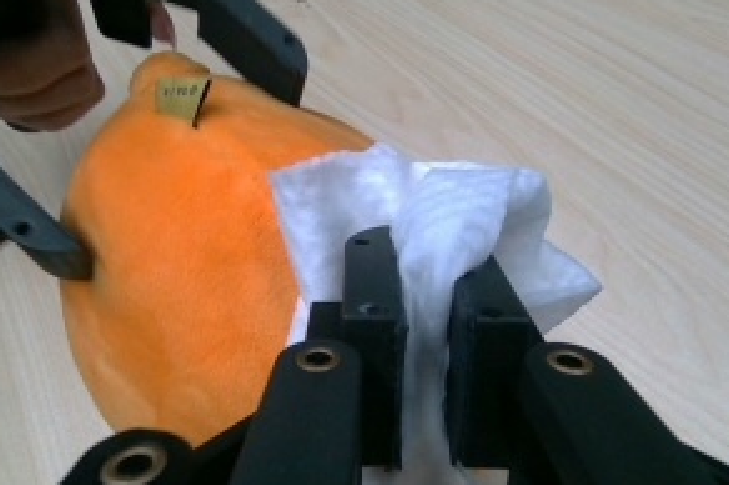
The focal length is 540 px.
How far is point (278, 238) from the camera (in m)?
0.110
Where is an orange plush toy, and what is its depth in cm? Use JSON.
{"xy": [178, 313], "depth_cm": 11.1}
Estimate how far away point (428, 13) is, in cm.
35.2
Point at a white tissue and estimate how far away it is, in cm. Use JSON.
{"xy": [465, 213], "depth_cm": 9.1}
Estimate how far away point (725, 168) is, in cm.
24.5
